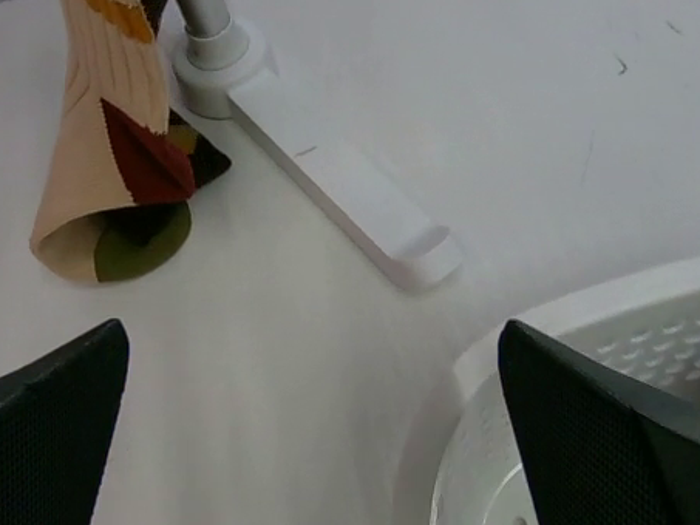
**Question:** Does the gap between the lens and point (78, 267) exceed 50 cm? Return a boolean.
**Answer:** false

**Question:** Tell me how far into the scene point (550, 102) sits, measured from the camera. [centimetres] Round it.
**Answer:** approximately 33 cm

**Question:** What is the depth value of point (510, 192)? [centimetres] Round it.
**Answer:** approximately 31 cm

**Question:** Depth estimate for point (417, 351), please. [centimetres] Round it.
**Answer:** approximately 27 cm

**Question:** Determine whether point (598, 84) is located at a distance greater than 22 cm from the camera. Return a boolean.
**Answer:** true

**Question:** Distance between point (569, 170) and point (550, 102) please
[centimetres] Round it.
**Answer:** approximately 5 cm

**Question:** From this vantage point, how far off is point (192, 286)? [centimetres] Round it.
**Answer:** approximately 30 cm

